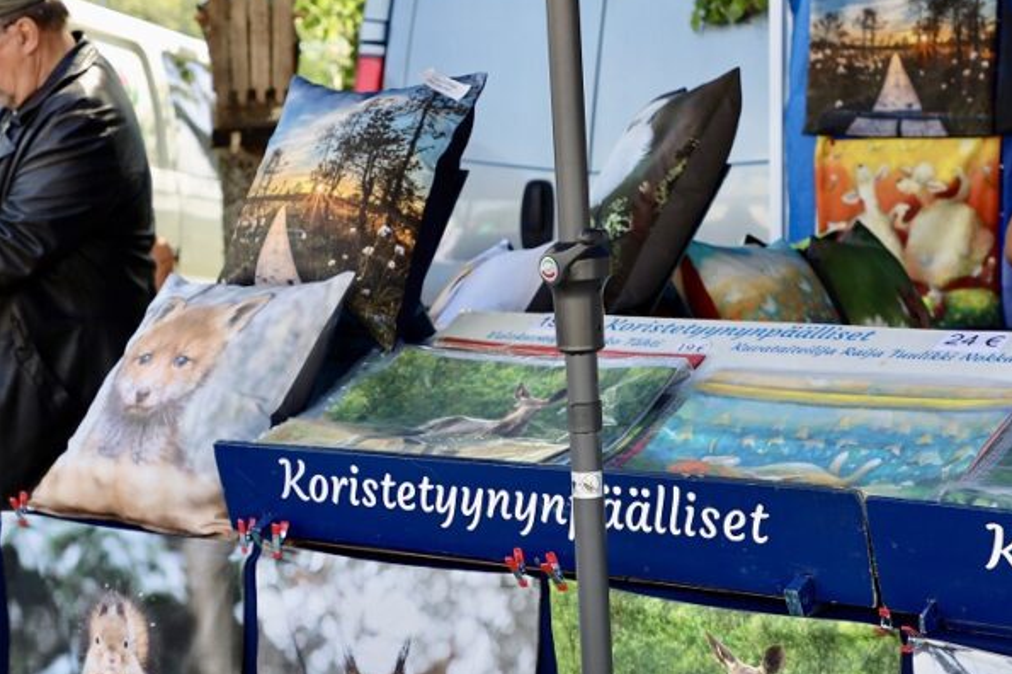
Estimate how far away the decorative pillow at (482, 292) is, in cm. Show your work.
Edges: (429, 309), (543, 284)
True size ≈ 18.9 cm
Size in the image = √((543 − 429)² + (309 − 284)²) = 117 px
Focal length ≈ 1830 px
Distance from the camera = focal length × true size / size in the image = 1830 × 18.9 / 117 = 295.6 cm
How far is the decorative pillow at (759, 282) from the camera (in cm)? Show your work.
Edges: (679, 283), (827, 290)
True size ≈ 27.6 cm
Size in the image = √((827 − 679)² + (290 − 283)²) = 148 px
Distance from the camera = focal length × true size / size in the image = 1830 × 27.6 / 148 = 341.3 cm
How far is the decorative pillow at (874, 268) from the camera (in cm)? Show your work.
Edges: (856, 221), (917, 328)
True size ≈ 25.8 cm
Size in the image = √((917 − 856)² + (328 − 221)²) = 123 px
Distance from the camera = focal length × true size / size in the image = 1830 × 25.8 / 123 = 383.9 cm
